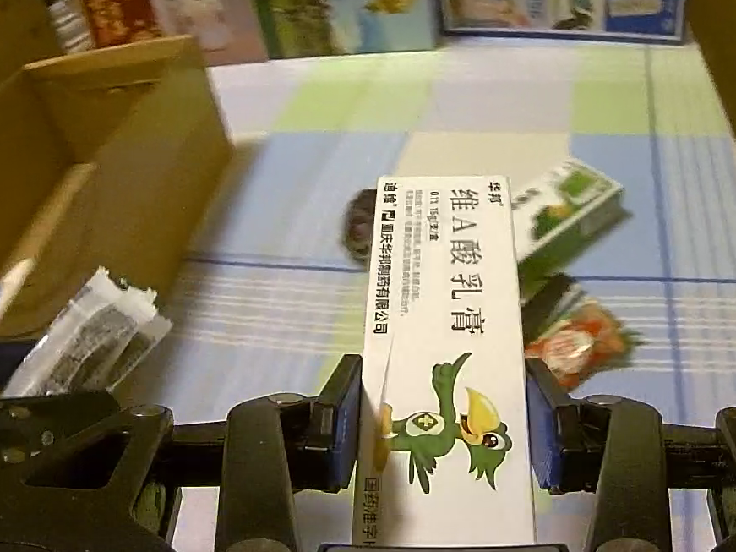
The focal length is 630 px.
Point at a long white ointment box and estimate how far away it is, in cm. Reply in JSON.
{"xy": [449, 338], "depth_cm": 13.5}
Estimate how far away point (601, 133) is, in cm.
55.4
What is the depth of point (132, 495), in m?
0.064
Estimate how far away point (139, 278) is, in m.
0.413
